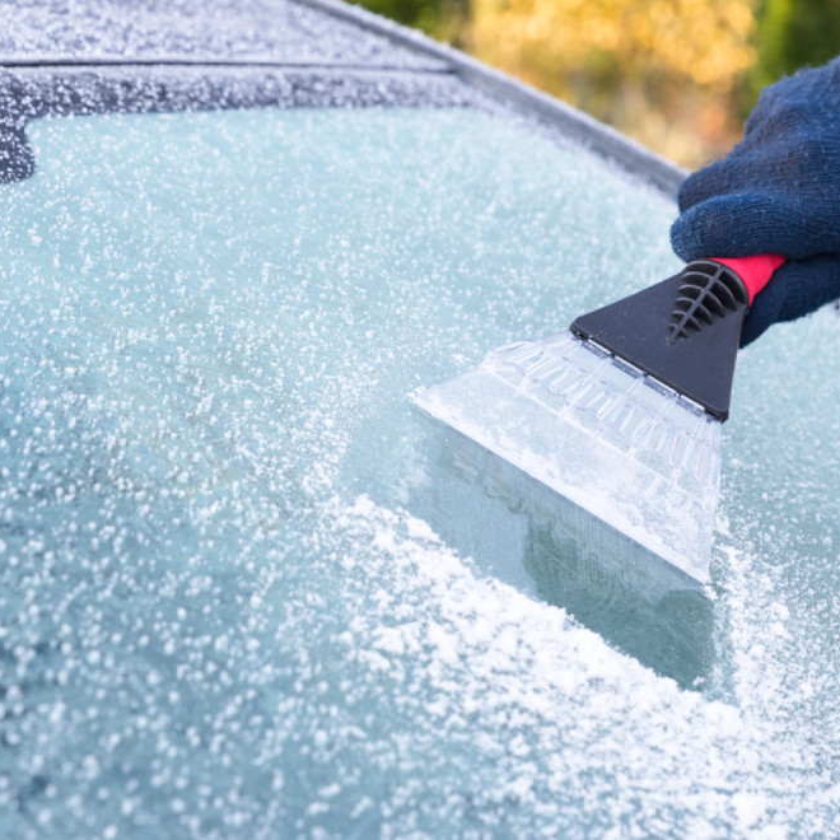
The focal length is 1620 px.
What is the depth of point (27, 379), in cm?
41.5
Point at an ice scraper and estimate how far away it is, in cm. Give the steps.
Position in the image: (623, 405)
Edges: (513, 463), (783, 260)
Size in the image = √((783 − 513)² + (463 − 260)²) = 338 px
Real size ≈ 10.0 cm
Depth = focal length × real size / size in the image = 1620 × 10.0 / 338 = 47.9 cm
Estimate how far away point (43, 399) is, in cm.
41.2
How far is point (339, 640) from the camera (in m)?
0.392
